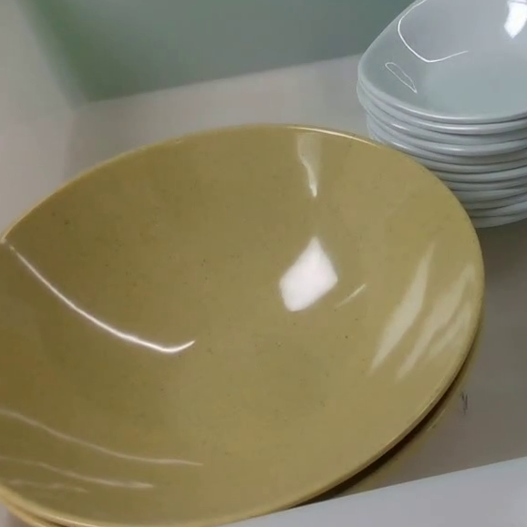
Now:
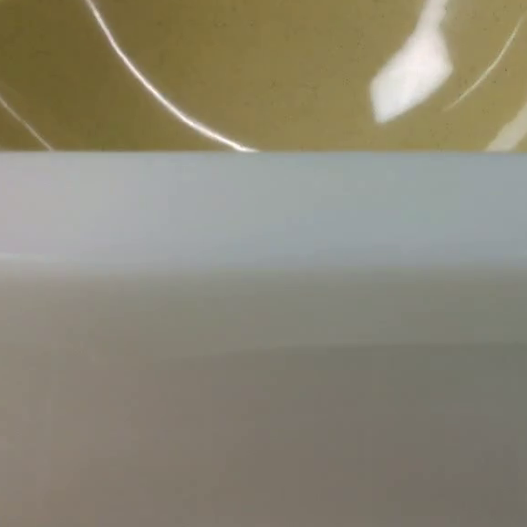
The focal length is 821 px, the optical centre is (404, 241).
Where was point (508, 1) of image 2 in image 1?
[381, 173]
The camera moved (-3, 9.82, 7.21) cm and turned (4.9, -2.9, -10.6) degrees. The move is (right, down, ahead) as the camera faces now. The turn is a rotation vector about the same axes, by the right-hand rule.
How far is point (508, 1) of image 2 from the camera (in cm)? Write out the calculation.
Match in image 1: (381, 173)
Lens distortion: small
With the camera's turn undone = (381, 173) rotated by (-4.9, 2.9, 10.6) degrees = (429, 244)
Shift in y = 244 − 1 = 243 px
Pixels from centre = 244 − 241 = 3 px
Depth = (focal length × move down − pixels from centre × move ahead) ÷ shift = (821 × 9.82 − 3 × 7.21) ÷ 243 = (8062.22 − 21.63) ÷ 243 = 8040.59 ÷ 243 = 33.1 cm
